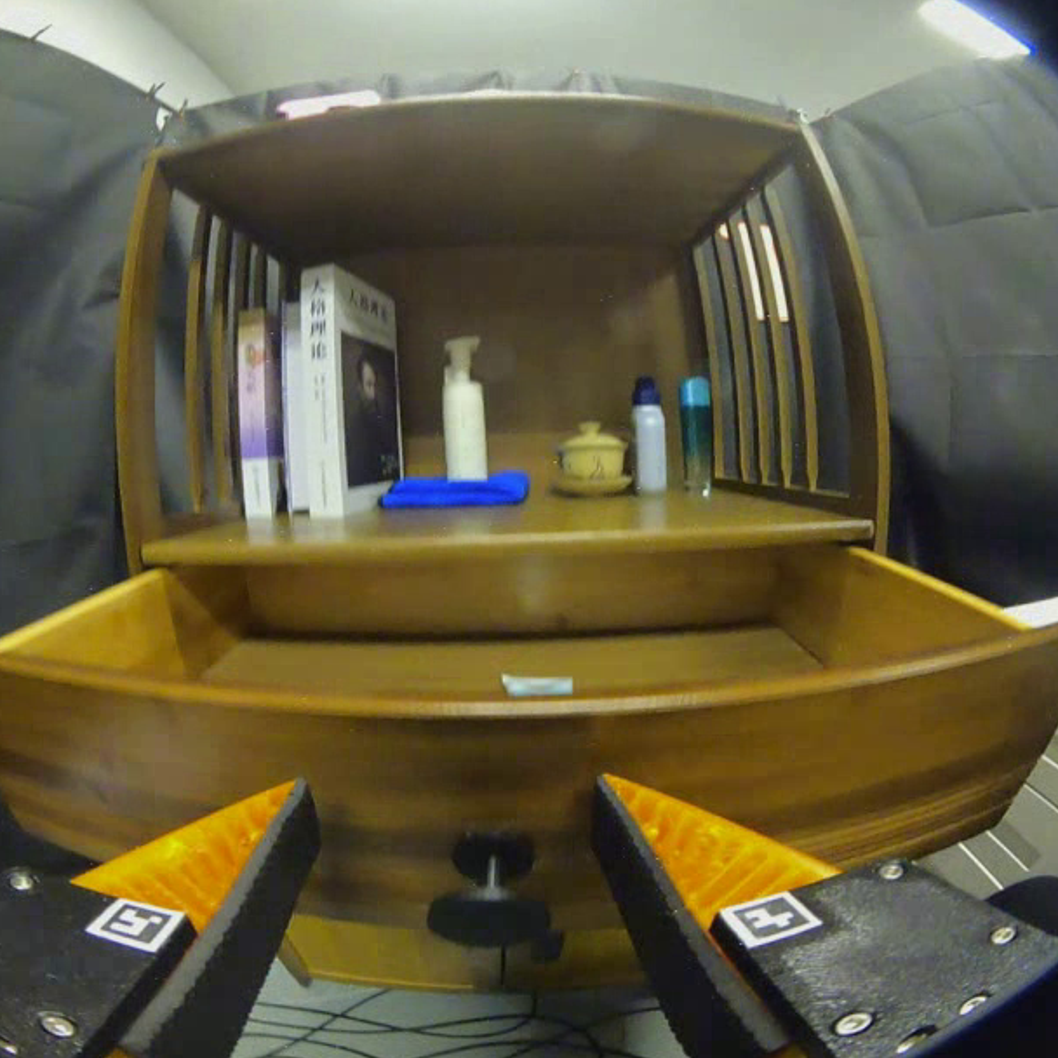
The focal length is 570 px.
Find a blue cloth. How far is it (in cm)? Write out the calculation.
Location: (421, 493)
Endpoints: (384, 495), (527, 486)
Span in the image = √((527 − 384)² + (495 − 486)²) = 143 px
Real span ≈ 14.0 cm
Depth = focal length × real span / span in the image = 570 × 14.0 / 143 = 55.8 cm
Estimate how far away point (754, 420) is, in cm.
51.4
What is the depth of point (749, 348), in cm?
49.7
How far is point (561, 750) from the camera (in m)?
0.15
